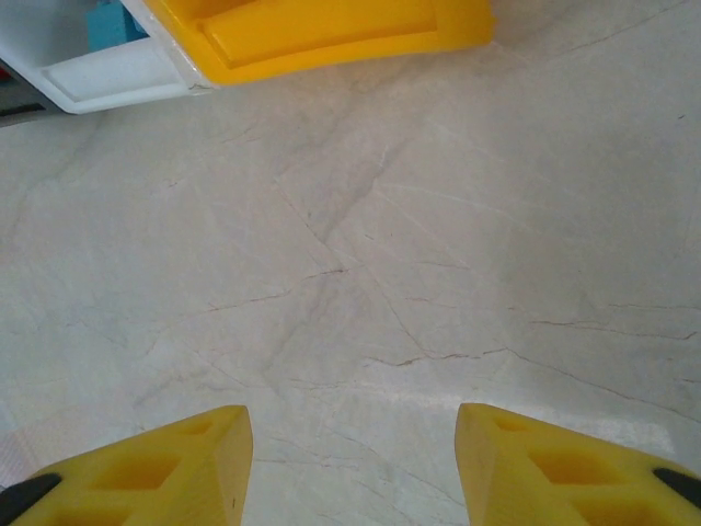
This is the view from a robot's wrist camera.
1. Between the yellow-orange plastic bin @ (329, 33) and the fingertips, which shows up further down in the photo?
The fingertips.
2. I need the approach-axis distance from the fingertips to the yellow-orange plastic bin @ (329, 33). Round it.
Around 4 inches.
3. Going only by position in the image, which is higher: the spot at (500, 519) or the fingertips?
The fingertips.
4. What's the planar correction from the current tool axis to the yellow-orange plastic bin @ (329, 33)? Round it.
Left by 0 inches, up by 3 inches.
